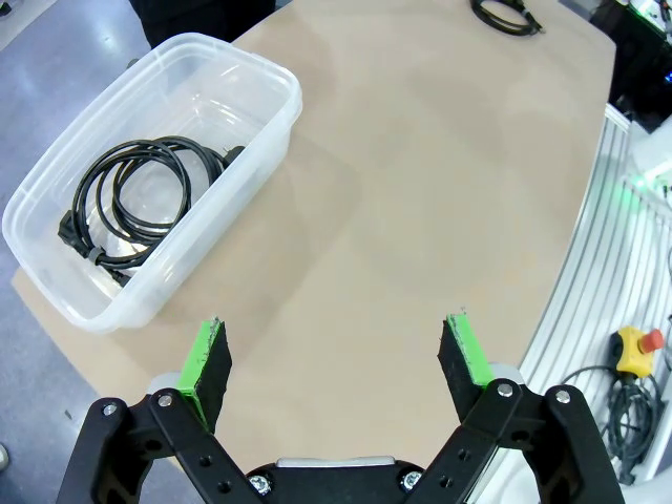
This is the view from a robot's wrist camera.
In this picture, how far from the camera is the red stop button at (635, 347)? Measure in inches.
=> about 20.0 in
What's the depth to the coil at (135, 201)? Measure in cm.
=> about 42.6 cm
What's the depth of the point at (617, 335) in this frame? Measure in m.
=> about 0.554 m
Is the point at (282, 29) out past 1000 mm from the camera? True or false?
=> false
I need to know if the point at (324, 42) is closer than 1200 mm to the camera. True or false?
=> true
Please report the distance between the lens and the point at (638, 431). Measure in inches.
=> about 19.5 in
